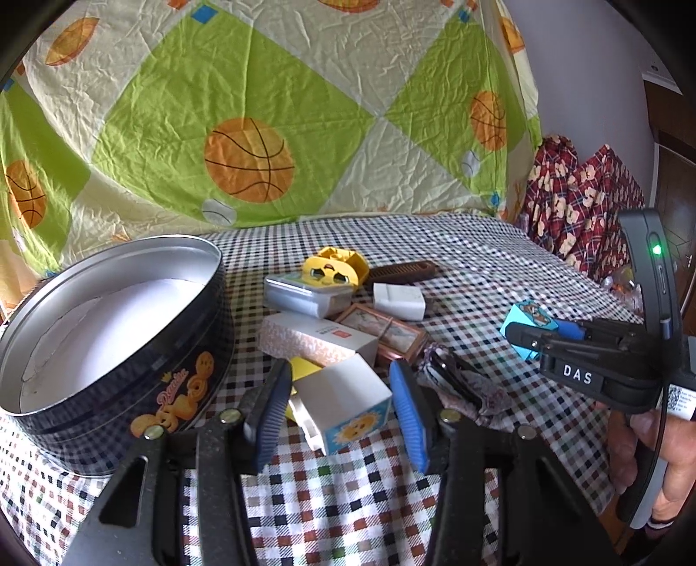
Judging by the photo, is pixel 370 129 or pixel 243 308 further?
pixel 370 129

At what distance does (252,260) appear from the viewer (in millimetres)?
357

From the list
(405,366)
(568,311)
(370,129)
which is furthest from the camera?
(370,129)

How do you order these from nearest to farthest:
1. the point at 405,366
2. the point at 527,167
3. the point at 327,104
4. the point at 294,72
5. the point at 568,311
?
the point at 405,366 < the point at 568,311 < the point at 294,72 < the point at 327,104 < the point at 527,167

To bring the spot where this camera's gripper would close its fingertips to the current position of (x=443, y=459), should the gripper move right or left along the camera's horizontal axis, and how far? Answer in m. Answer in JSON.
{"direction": "right", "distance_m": 0.031}

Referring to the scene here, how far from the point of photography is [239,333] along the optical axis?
0.225m

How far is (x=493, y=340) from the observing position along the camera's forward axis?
0.718ft

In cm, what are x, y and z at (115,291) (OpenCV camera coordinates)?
(-29.9, -0.8, 26.0)

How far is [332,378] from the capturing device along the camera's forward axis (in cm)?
12.2

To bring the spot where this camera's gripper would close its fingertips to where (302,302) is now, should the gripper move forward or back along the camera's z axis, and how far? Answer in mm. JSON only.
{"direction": "forward", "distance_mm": 67}

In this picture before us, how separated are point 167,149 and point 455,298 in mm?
486

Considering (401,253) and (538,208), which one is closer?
(401,253)

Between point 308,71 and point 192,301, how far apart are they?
43.3 cm

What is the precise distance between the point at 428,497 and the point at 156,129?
1.817 feet

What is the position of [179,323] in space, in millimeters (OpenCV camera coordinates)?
(-90, 14, 129)

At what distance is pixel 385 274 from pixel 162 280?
28.1 cm

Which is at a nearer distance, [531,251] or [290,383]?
[290,383]

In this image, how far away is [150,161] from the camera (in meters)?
0.322

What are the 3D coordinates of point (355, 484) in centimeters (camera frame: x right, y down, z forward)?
(0.8, 10.1, 11.9)

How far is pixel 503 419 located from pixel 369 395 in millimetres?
114

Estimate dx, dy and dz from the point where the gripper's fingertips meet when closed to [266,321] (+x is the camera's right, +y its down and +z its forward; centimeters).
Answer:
(-5.2, -1.8, 5.5)

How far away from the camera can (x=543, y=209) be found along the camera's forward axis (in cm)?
58.9

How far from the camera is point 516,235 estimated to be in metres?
0.514

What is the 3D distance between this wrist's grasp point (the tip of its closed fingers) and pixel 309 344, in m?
0.042

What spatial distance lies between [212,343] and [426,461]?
152 mm

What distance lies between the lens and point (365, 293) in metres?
0.286

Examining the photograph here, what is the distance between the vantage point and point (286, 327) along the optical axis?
179 mm
